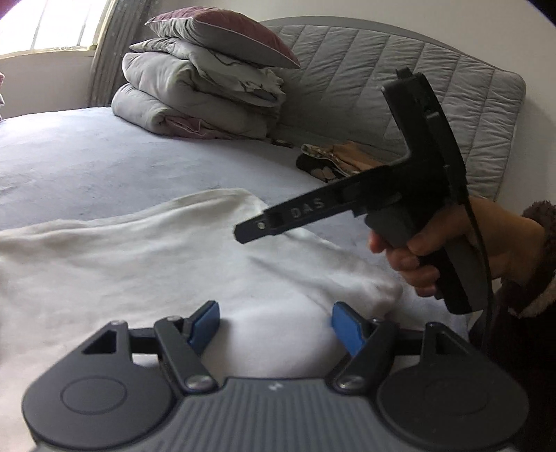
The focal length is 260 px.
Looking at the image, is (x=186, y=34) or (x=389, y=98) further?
(x=186, y=34)

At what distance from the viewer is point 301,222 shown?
16.0 centimetres

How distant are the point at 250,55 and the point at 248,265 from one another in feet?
2.457

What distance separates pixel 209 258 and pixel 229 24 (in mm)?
684

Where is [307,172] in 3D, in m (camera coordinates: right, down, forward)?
(0.081, -0.184, 0.641)

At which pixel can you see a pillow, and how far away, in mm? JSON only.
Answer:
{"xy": [226, 36], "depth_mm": 541}

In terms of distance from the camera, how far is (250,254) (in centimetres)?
23.9

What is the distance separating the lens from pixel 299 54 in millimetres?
909

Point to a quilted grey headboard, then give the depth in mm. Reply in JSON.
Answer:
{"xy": [370, 68], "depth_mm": 745}

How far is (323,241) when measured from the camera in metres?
0.284

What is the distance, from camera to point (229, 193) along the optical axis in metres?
0.320

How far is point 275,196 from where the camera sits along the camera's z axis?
0.425 m

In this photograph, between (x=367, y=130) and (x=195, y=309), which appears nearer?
(x=195, y=309)

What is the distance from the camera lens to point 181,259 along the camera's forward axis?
0.204 m

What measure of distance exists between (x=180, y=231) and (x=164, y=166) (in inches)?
10.13

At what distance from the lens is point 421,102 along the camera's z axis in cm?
11.8

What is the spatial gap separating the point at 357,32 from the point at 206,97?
68.5 cm

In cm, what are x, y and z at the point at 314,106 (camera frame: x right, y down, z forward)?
(14.7, -52.9, 88.8)

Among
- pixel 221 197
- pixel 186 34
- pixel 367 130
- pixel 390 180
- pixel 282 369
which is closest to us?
pixel 282 369
